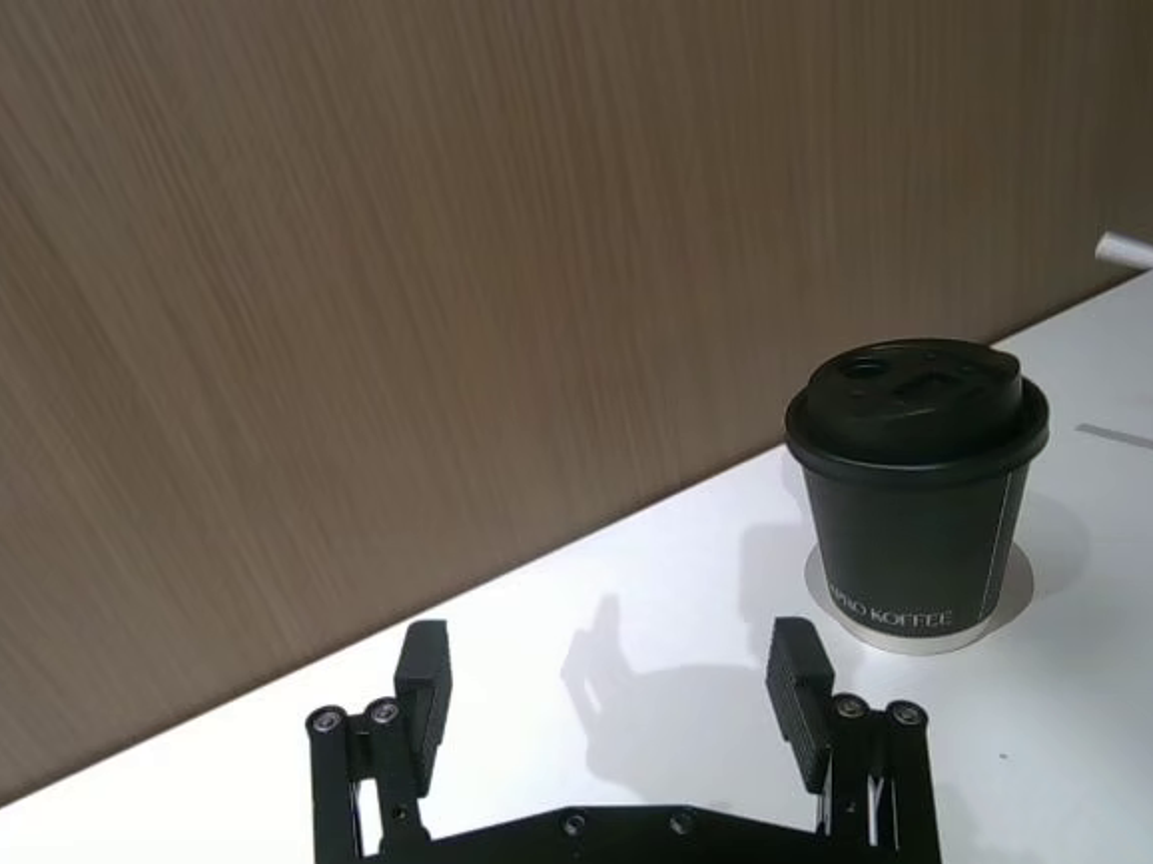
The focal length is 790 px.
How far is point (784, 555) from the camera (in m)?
0.378
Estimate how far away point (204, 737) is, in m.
0.346
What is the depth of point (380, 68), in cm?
30.3
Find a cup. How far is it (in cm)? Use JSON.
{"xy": [914, 501], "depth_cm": 26.1}
